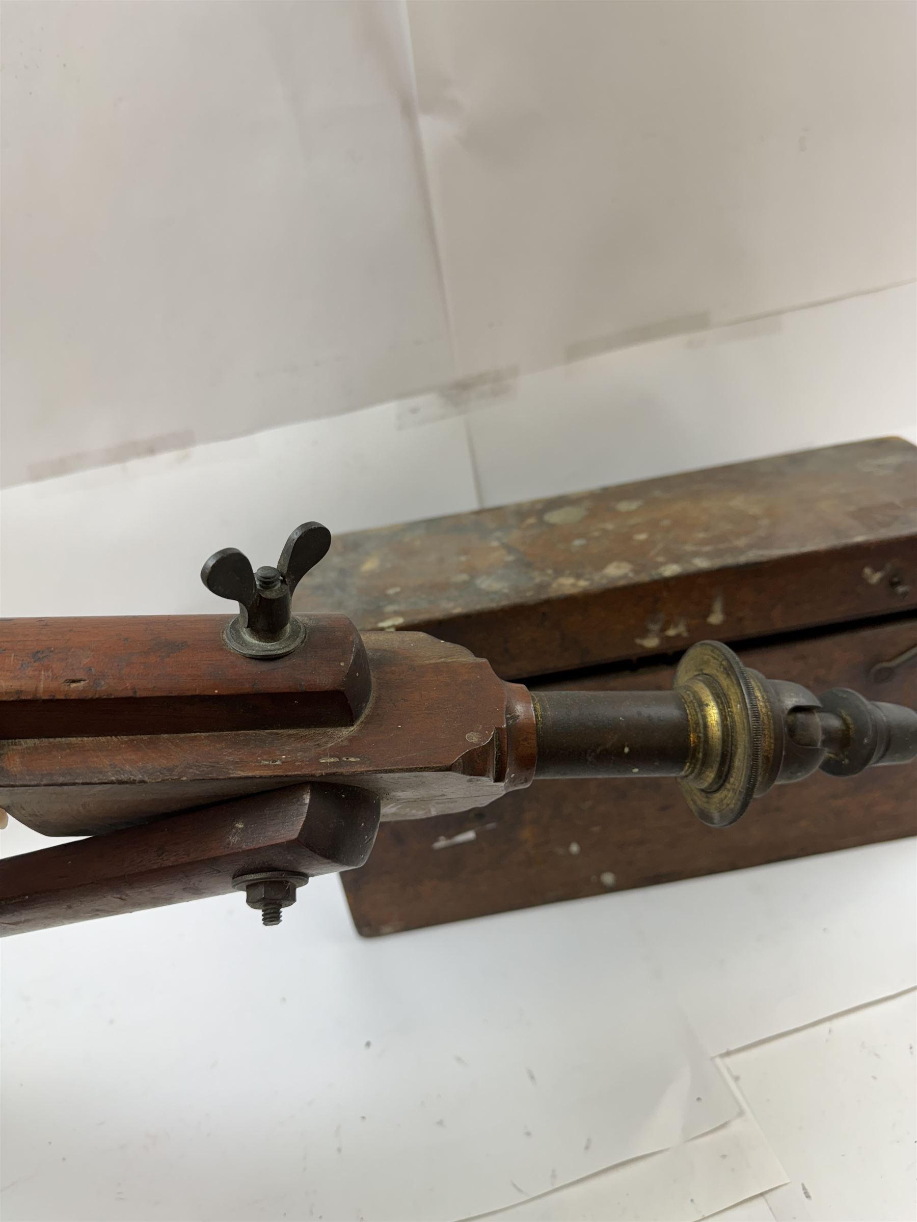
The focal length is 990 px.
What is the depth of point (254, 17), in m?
0.420
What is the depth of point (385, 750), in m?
0.296
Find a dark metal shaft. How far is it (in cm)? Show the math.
Location: (612, 733)
Edges: (538, 732), (690, 734)
Size in pixels = sqrt((690 - 538)^2 + (734 - 732)^2) = 152 px
Physical size: about 5.0 cm
Depth = focal length * physical size / size in pixels = 990 * 5.0 / 152 = 32.6 cm
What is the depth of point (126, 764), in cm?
28.7
